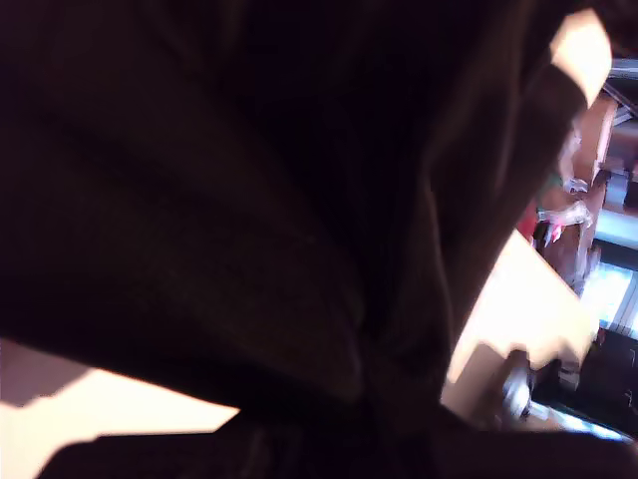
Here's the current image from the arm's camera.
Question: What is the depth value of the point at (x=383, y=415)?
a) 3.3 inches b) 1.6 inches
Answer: a) 3.3 inches

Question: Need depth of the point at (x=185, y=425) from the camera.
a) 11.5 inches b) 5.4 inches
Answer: a) 11.5 inches

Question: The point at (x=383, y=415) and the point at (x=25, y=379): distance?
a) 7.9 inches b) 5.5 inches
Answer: a) 7.9 inches

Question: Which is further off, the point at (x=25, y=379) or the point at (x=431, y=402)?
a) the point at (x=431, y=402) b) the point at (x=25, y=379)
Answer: b) the point at (x=25, y=379)

